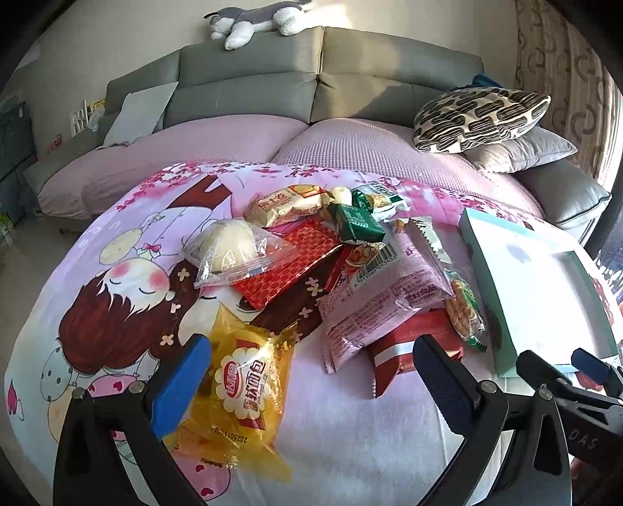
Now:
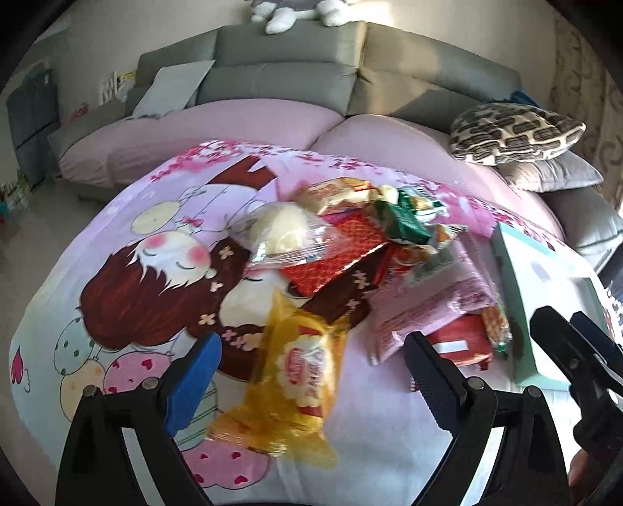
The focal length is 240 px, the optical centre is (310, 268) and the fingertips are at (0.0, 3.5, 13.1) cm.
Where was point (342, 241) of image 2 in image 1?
[286, 250]
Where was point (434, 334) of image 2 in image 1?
[390, 336]
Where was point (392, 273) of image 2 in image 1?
[343, 276]
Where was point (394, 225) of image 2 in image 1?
[345, 227]
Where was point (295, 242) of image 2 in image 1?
[240, 256]
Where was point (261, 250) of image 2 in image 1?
[206, 269]
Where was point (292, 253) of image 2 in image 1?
[237, 268]
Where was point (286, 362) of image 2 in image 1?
[223, 376]
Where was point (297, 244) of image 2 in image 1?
[241, 258]
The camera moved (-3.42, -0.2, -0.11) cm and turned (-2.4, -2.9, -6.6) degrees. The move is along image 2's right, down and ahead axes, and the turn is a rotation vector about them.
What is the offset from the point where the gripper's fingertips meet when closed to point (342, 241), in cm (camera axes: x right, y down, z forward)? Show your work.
Same point in image 1: (286, 250)
Lens distortion: small
Without the rotation = (286, 250) rotated by (2.4, 2.9, 6.6) degrees = (301, 238)
Shift in x = 301 - 342 = -41 px
Pixels from centre = 301 - 310 = -9 px
Depth = (focal length × move right - pixels from centre × move ahead) / shift = (240 × (-3.42) - (-9) × (-0.11)) / (-41) = (-820.8 - 0.99) / (-41) = -821.79 / (-41) = 20.0 cm
Right of the camera = (x - centre x) × depth / focal length = (342 - 310) × 20.0 / 240 = 2.7 cm
Down from the camera = (y - centre y) × depth / focal length = (241 - 268) × 20.0 / 240 = -2.2 cm
From the fingertips = (right, down, depth) - fingertips = (2.7, -2.2, 20.0) - (0.0, 3.5, 13.1) = (2.7, -5.7, 6.9) cm
If I closed now, would that point be between the fingertips? no
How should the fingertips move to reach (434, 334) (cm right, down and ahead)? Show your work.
Same point in image 1: (390, 336)
Lens distortion: too large to triangulate
Depth ≈ 15.7 cm
Right of the camera ≈ 9.3 cm
Down from the camera ≈ 5.0 cm
From the fingertips = (right, down, depth) - fingertips = (9.3, 5.0, 15.7) - (0.0, 3.5, 13.1) = (9.3, 1.5, 2.6) cm
If I closed now, would that point be between the fingertips? no
